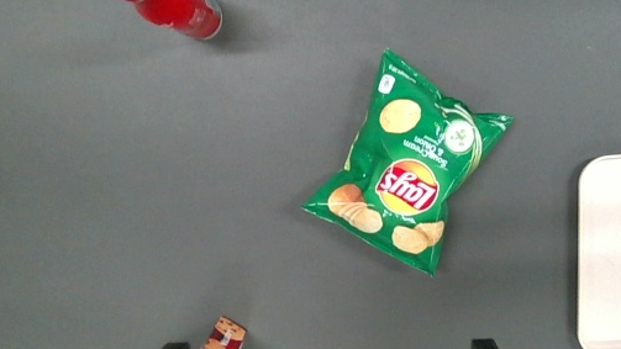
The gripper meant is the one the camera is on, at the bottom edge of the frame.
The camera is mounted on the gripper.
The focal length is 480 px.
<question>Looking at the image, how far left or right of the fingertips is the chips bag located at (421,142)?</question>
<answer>right by 7.6 centimeters</answer>
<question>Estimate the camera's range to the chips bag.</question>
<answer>~50.4 centimeters</answer>
